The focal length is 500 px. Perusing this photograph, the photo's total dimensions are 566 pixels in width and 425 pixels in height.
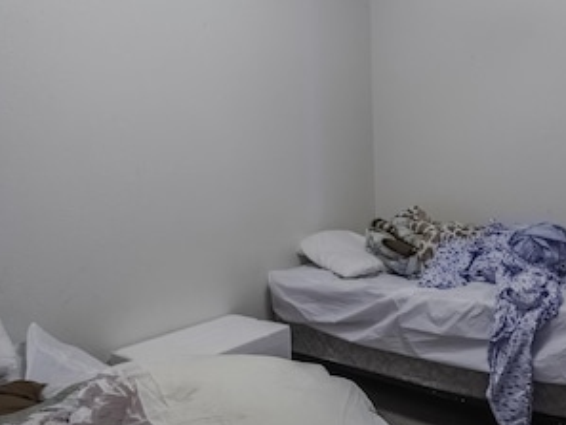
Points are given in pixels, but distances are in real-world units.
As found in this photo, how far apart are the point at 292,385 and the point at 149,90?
1.74 metres

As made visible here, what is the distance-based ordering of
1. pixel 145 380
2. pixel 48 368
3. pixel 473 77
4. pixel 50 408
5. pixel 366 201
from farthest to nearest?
pixel 366 201, pixel 473 77, pixel 48 368, pixel 50 408, pixel 145 380

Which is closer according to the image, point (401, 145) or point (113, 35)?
point (113, 35)

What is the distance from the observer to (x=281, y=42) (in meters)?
2.84

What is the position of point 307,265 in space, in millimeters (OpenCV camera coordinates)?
(173, 287, 2950)

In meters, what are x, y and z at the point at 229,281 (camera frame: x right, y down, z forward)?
(-0.23, 0.33, 2.75)

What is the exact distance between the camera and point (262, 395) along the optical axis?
96cm

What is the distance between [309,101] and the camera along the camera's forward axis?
300 cm

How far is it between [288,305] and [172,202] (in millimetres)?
783

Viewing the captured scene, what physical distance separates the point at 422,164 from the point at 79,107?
76.2 inches

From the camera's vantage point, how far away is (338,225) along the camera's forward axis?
3236 mm

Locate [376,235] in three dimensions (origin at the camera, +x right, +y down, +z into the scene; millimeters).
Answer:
(520, 118, 2701)

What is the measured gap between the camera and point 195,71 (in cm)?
251

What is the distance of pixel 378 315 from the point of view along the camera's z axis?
7.66 feet

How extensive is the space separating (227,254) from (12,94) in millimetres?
1154

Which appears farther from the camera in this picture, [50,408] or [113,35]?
[113,35]

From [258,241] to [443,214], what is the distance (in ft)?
3.78

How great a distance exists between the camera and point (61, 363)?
1906 mm

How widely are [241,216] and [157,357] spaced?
807 millimetres

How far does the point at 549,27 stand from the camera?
7.89ft

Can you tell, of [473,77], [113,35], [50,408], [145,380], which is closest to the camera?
[145,380]

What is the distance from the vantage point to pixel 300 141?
9.80 ft

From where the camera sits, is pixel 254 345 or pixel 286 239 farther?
pixel 286 239
